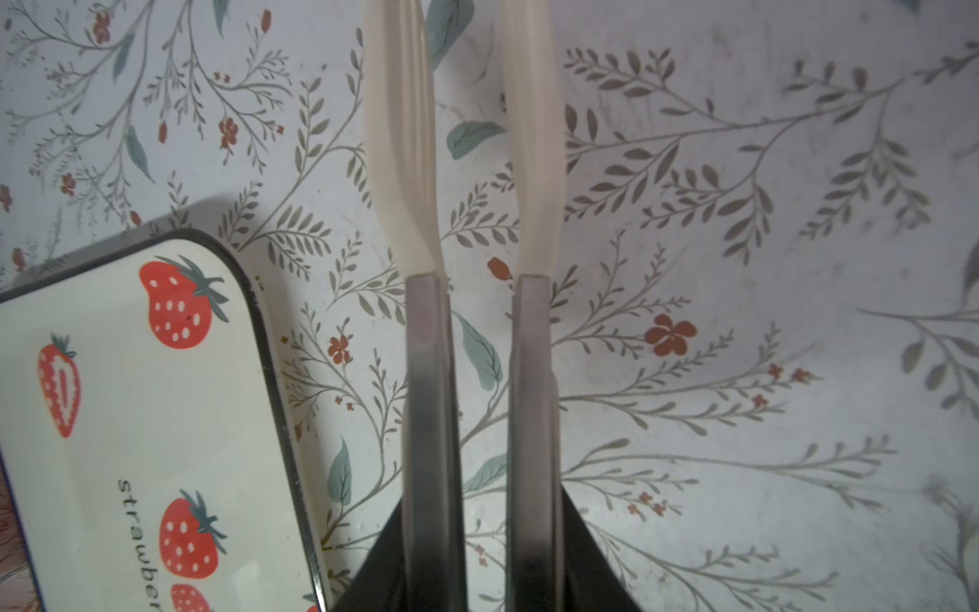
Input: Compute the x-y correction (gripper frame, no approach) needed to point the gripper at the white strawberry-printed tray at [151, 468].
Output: 20.1 cm to the left, 9.2 cm down
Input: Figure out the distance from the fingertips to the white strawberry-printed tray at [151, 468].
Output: 23.6 cm
